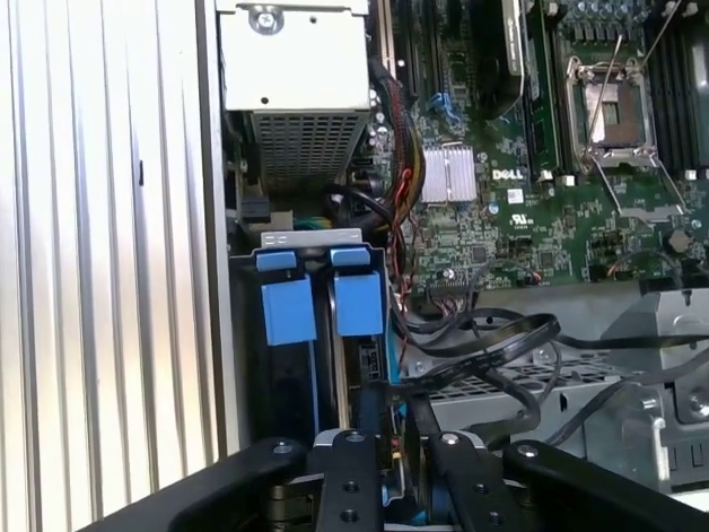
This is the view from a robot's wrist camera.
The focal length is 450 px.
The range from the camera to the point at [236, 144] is 21.2 cm.
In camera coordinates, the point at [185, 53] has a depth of 34.3 cm.
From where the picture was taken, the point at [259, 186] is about 23.0 cm away.
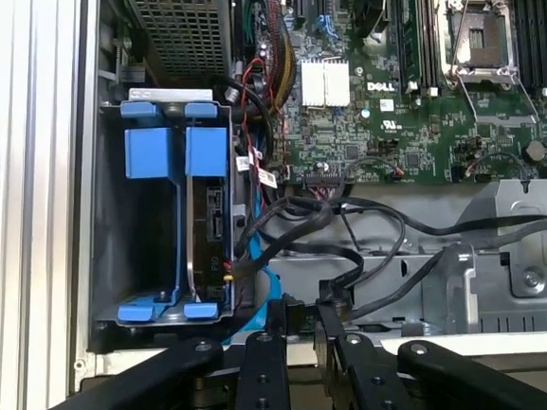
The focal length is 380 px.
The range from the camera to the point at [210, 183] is 20.1 cm.
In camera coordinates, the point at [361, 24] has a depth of 31.9 cm.
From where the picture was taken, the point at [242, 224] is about 25.0 cm away.
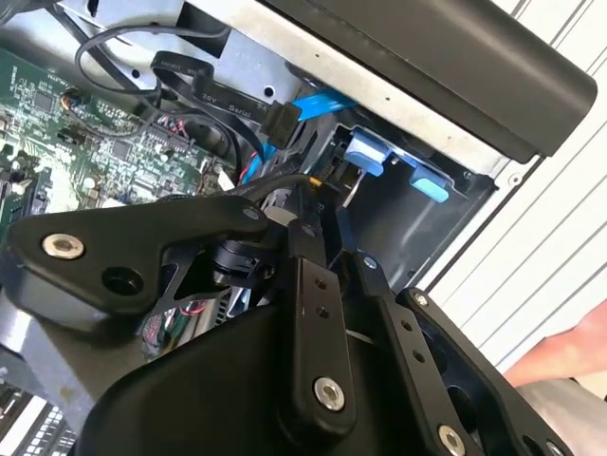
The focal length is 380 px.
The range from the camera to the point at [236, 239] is 10.4 cm.
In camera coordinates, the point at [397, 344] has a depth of 8.6 cm.
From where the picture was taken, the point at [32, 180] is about 29.4 cm away.
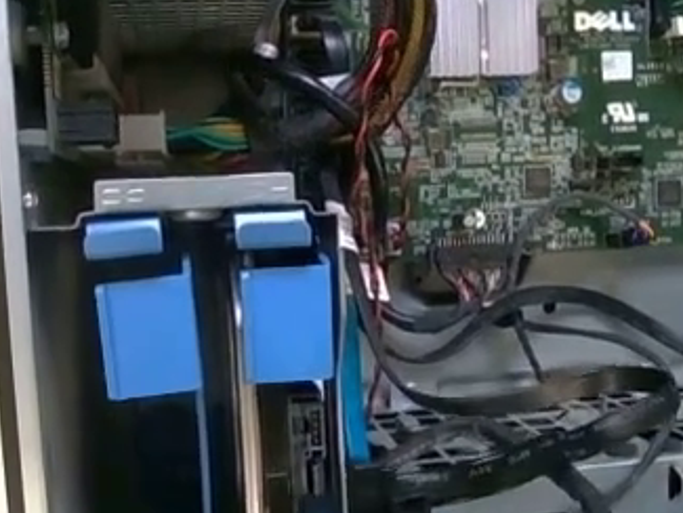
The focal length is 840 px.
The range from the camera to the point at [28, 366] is 16.7 cm.
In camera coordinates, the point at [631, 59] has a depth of 34.7 cm.
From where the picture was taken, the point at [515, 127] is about 33.9 cm away.
